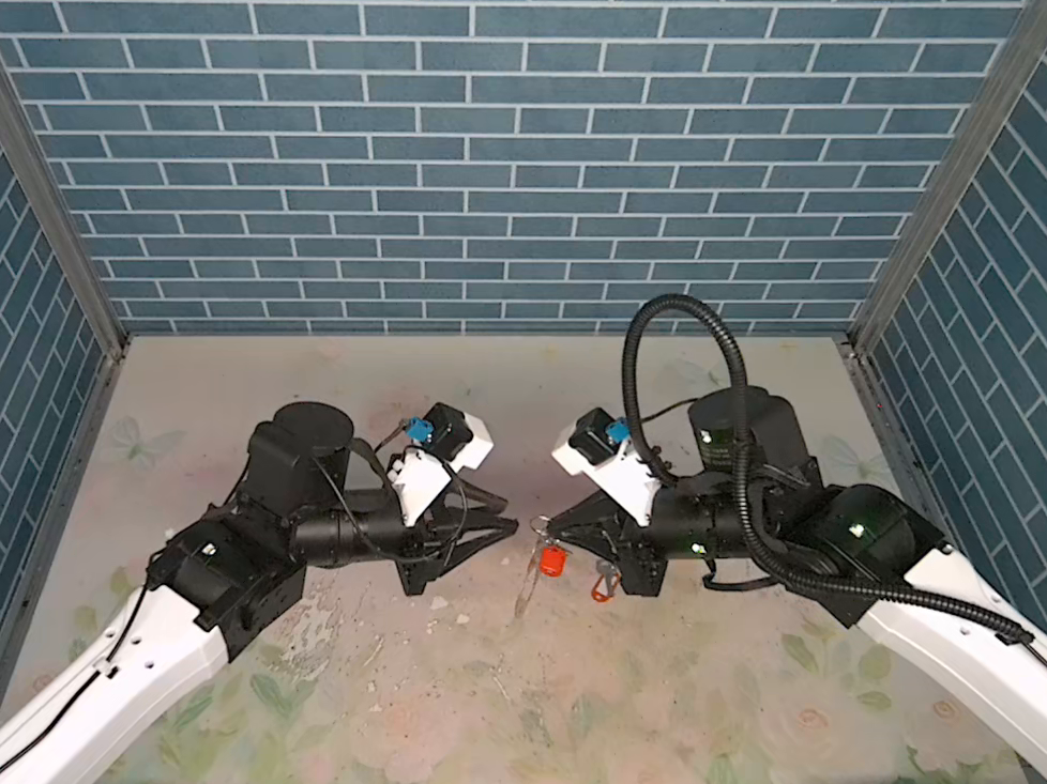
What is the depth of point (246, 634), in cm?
53.0
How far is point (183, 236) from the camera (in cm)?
112.2
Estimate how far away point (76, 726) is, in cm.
44.3
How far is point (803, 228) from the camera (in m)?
1.118
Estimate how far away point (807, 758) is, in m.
0.842
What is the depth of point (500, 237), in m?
1.134
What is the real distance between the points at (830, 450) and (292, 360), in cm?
80.0
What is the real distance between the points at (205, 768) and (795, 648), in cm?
67.6
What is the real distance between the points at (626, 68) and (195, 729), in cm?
89.8
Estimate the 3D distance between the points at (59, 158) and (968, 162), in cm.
118.0
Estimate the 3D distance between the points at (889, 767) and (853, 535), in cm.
50.1
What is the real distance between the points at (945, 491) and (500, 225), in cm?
71.4
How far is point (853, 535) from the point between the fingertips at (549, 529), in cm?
26.1
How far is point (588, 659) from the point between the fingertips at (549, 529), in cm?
29.2
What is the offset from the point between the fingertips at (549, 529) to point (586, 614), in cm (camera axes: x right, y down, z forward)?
7.2, 14.0, 24.8
